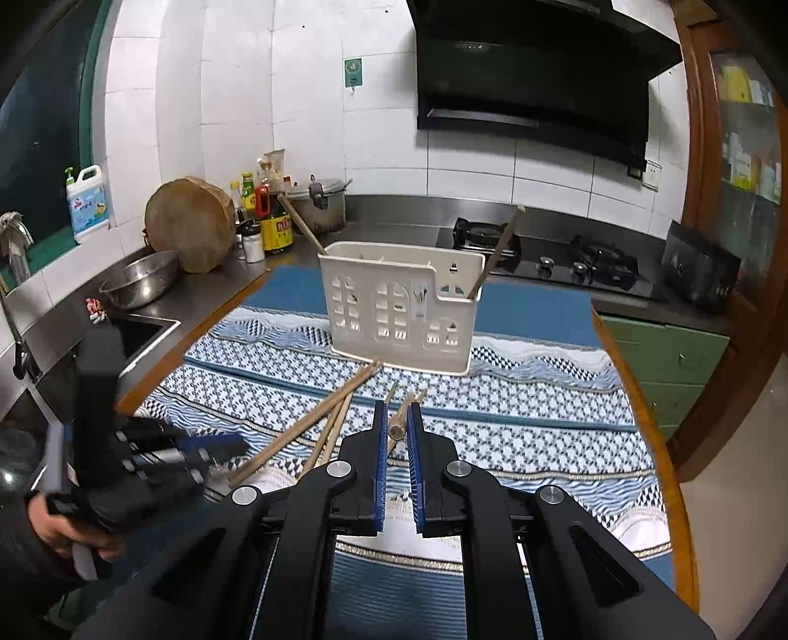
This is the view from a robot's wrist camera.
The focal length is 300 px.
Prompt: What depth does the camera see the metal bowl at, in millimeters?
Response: Around 588 mm.

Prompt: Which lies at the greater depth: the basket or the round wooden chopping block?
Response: Looks like the round wooden chopping block.

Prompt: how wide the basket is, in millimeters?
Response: Close to 185 mm.

